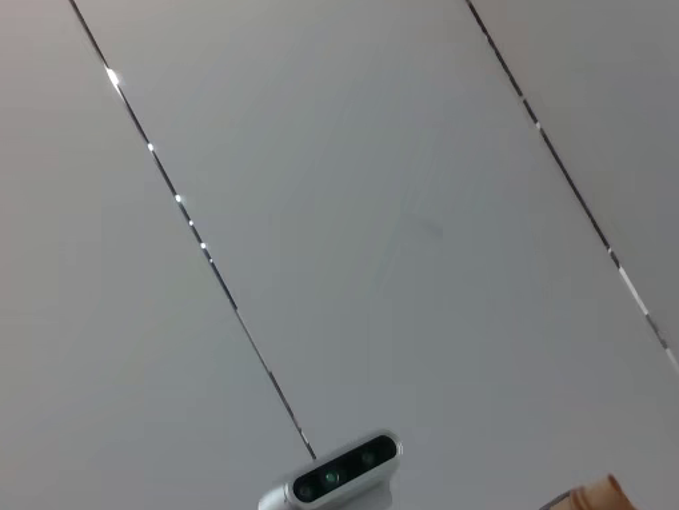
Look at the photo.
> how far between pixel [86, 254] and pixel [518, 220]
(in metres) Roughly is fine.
0.48
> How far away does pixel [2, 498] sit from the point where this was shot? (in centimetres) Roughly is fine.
82
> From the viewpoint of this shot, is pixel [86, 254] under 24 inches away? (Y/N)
N
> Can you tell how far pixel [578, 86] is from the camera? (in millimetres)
876
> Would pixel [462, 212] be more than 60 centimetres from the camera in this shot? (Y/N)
Y
